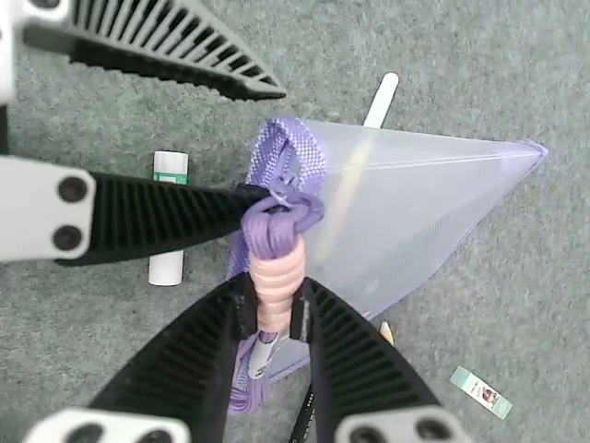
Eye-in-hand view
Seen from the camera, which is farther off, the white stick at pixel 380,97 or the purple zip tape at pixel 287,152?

The white stick

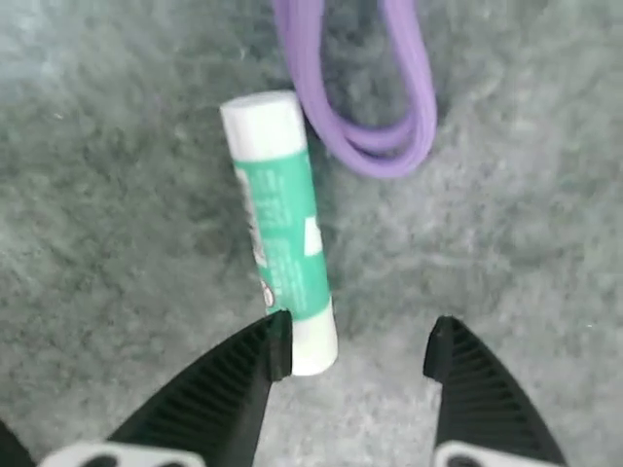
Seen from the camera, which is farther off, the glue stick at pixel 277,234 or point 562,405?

Point 562,405

